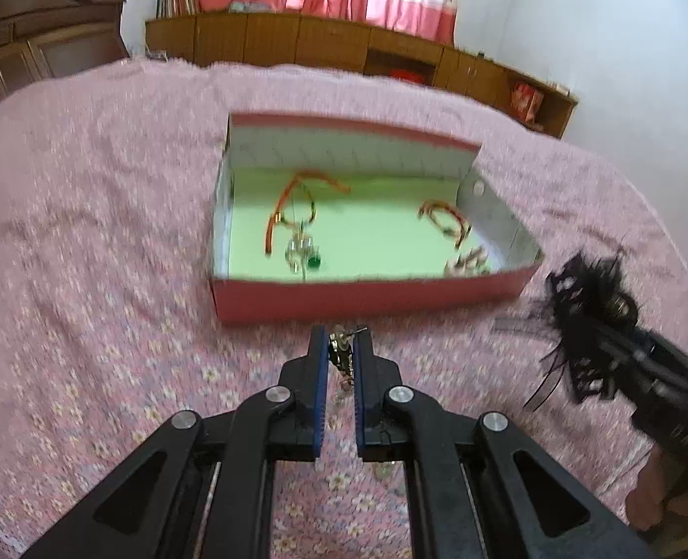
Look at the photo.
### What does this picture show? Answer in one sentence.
A black two-jawed gripper holds a small shiny item in front of an open box of small accessories on a pink floral cloth, with a frilly black accessory held at the right and wooden cabinets in the background.

### Find the distance between the hair clip seen at 468,262 and the camera.
About 28 cm

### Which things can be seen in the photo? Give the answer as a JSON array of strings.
["open red box with a green bottom", "red-orange bands", "small shiny accessories", "black gripper", "frilly black accessory", "pink floral cloth", "wooden cabinets", "pink and red curtain", "pale wall"]

